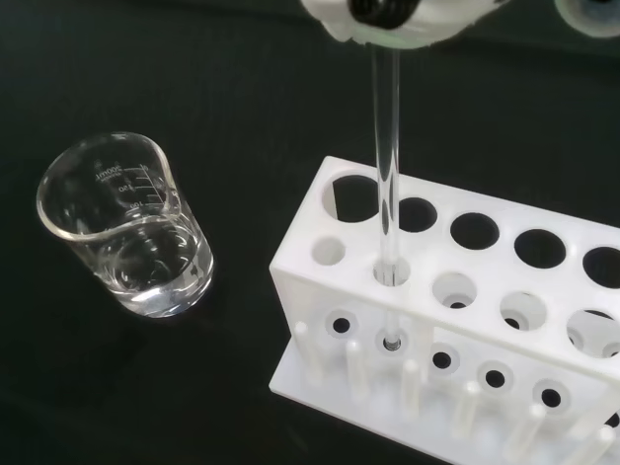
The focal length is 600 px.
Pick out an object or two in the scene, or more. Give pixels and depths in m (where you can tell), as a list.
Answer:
- white test tube rack [466,322]: 0.257 m
- clear glass rod [387,163]
- small clear glass beaker [125,227]

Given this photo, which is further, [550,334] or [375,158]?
[375,158]

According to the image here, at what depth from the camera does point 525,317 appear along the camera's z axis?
284mm

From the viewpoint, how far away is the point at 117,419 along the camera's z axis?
342 millimetres

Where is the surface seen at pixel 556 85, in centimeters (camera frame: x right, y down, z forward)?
(17.8, -10.6, 43.9)

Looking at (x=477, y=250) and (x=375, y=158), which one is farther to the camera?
(x=375, y=158)

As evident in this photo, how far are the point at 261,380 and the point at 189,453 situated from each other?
2.11 inches

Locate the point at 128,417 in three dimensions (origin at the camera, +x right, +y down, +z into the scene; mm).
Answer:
(-102, 104, 342)

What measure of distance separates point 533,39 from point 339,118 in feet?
0.539

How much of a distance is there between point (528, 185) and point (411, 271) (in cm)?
16.4

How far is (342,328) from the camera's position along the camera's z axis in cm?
35.1

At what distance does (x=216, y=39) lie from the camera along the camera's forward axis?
51.4 centimetres

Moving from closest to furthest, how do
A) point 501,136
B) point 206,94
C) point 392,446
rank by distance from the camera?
1. point 392,446
2. point 501,136
3. point 206,94

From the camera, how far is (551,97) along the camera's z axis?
433 millimetres

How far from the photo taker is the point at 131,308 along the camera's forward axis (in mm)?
369

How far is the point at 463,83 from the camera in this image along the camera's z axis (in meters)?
0.452

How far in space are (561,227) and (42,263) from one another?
0.322 meters

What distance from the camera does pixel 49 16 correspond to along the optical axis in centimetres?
56.2
